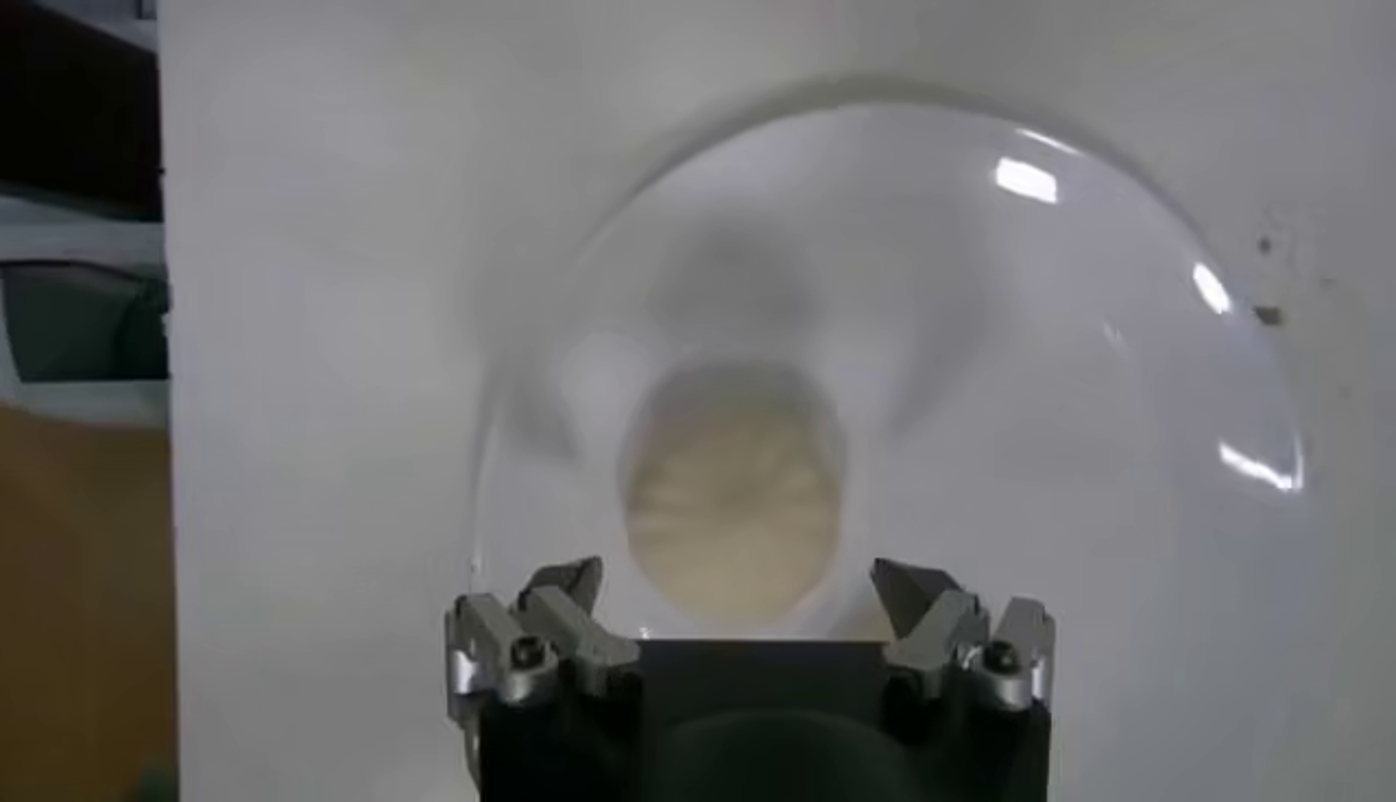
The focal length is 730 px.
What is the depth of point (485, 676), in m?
0.152
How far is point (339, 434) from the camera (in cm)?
27.5
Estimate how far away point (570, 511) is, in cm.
26.5
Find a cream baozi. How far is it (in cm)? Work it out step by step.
Position in the image: (736, 500)
Edges: (733, 402), (733, 622)
Size in the image = 622 - 402 = 220 px
True size ≈ 8.5 cm
Depth = focal length · true size / size in the image = 730 · 8.5 / 220 = 28.2 cm
